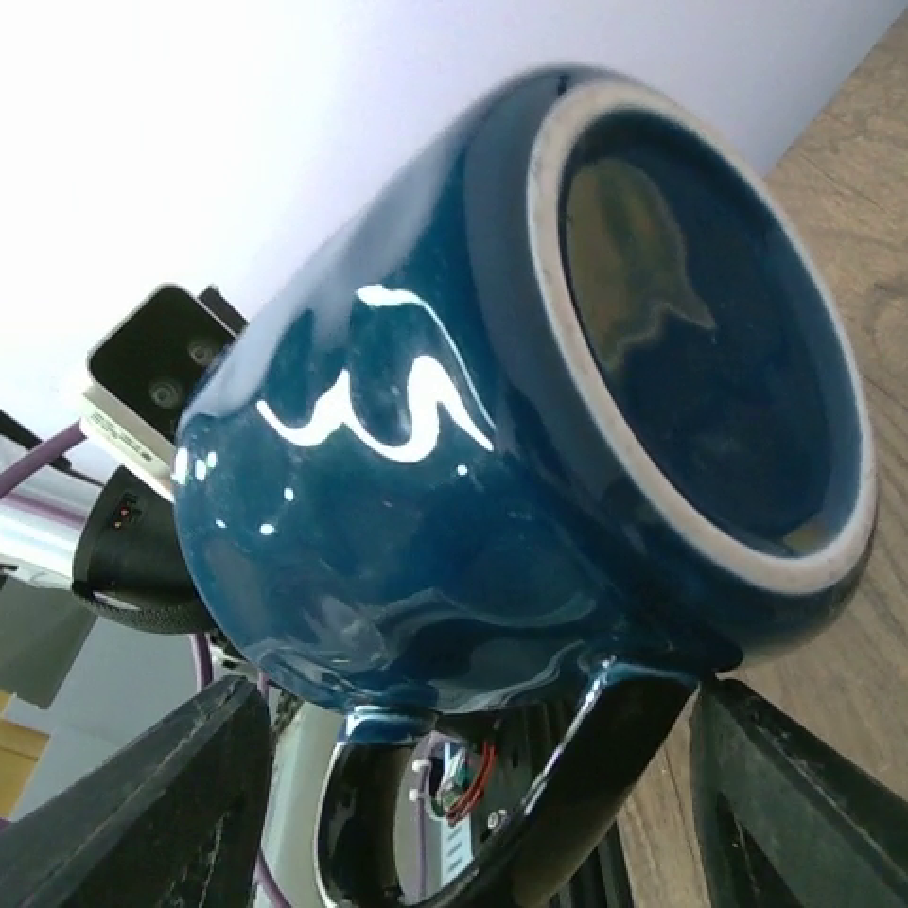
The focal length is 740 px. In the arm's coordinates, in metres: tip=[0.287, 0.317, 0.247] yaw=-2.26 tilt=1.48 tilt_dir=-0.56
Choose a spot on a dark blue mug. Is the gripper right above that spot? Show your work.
Dark blue mug: pixel (534, 449)
Going straight down, the gripper lands: right of the image
Gap right in the image ≈ 0.037 m, ignoring height (the point only appears left of the landing spot because of the viewpoint)
Gap up in the image ≈ 0.001 m
Image right, in the arm's axes = (cos(yaw), sin(yaw)) = (cos(-2.26), sin(-2.26)) = (-0.636, -0.772)
Image up, in the arm's axes = (-sin(yaw), cos(yaw)) = (0.772, -0.636)
Move = gap right * image right + gap up * image up = 0.037 * (-0.636, -0.772) + 0.001 * (0.772, -0.636) = (-0.023, -0.029) m
New position = tip + move = (0.287, 0.317) + (-0.023, -0.029) = (0.264, 0.288) m
Distance to move = sqrt((-0.023)^2 + (-0.029)^2) = 0.037 m
Lined up (within 0.02 m)? 0.037 >= 0.02, so no
